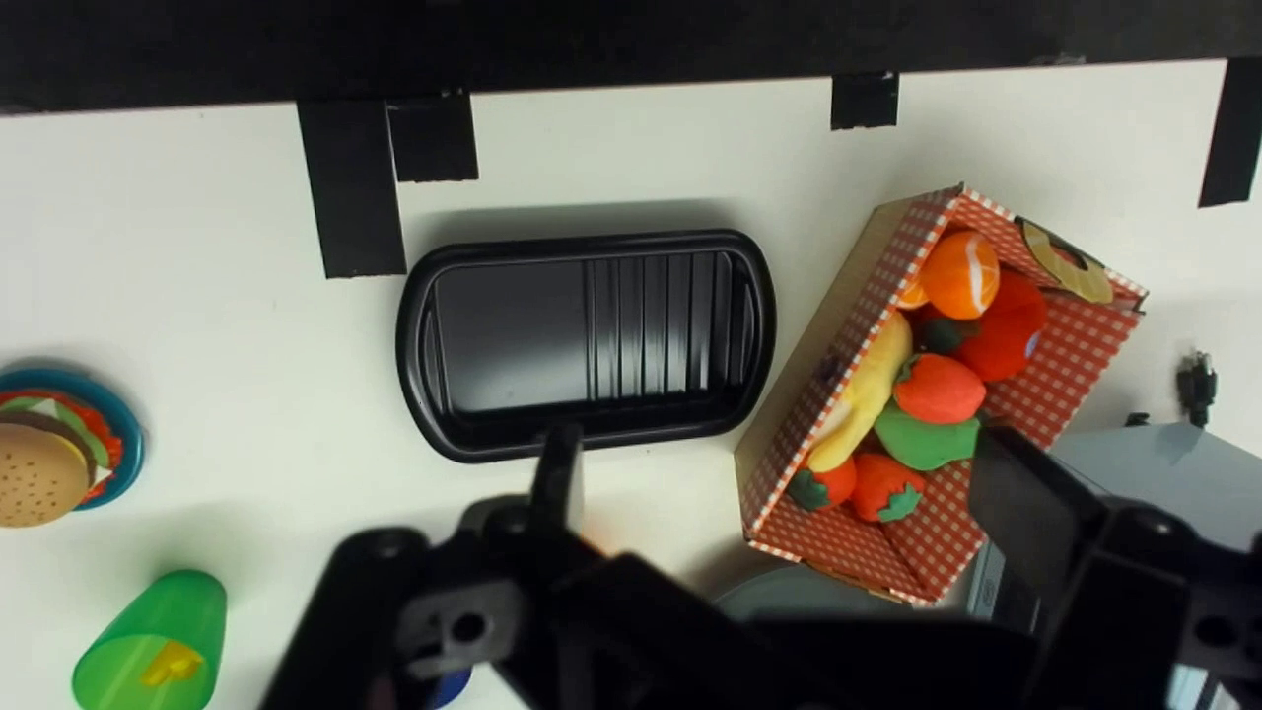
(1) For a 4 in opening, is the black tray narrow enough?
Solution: No.
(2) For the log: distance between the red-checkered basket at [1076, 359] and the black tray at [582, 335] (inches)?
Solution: About 13.7 in.
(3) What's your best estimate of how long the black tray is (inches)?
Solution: About 10.1 in.
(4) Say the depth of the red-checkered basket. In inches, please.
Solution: About 20.0 in.
